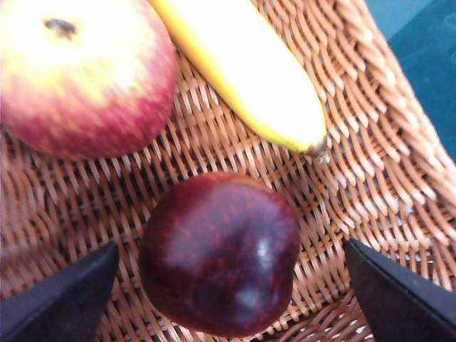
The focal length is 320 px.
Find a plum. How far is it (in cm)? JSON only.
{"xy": [219, 254], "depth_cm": 10.6}
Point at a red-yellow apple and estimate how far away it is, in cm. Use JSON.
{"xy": [85, 74], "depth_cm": 10.3}
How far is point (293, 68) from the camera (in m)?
0.143
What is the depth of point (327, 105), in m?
0.159
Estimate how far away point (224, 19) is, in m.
0.140
